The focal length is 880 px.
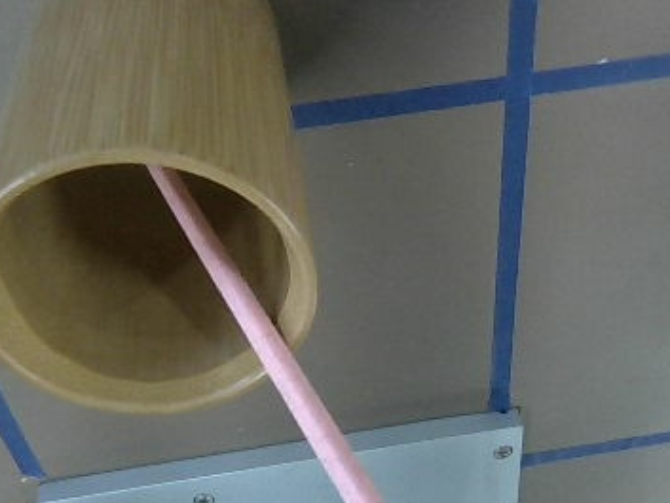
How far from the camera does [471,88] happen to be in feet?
1.085

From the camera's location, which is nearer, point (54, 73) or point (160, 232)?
point (54, 73)

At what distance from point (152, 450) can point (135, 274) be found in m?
0.196

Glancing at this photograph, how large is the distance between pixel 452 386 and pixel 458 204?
0.114 meters

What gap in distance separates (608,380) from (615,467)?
3.15 inches

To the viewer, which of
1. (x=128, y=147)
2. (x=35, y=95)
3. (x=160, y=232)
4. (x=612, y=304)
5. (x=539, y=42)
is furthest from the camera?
(x=612, y=304)

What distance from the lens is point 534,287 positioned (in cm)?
39.9

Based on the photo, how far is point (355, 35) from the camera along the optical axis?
1.026 feet

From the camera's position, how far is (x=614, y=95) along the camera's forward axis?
0.340 meters

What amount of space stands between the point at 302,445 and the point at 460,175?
17.6 centimetres

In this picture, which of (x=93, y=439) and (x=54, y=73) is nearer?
(x=54, y=73)

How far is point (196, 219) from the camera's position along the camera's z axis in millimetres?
225

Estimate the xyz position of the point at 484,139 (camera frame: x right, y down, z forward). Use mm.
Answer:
(58, -44, 346)

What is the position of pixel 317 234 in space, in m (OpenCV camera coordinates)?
(-0.007, -0.007, 0.366)

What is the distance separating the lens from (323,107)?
1.081 feet

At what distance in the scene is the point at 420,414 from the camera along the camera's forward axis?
44.9cm

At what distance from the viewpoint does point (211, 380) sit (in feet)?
0.791

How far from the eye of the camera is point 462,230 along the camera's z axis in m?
0.373

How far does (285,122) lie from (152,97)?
44mm

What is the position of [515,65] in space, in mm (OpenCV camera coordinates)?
(66, -68, 327)

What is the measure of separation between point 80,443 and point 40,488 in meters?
0.039

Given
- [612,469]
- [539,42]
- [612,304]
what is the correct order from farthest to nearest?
[612,469] > [612,304] > [539,42]

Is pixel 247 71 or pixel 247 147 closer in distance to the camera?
pixel 247 147
